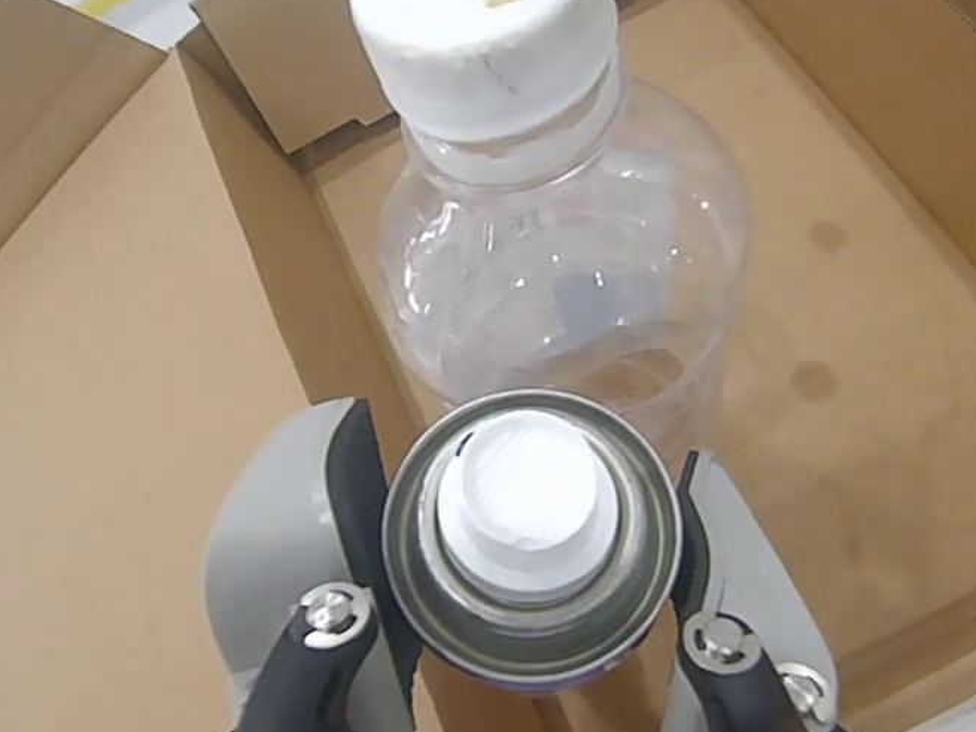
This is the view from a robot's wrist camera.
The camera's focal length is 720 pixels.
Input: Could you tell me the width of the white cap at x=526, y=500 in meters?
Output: about 0.03 m
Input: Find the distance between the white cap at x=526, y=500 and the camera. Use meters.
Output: about 0.11 m
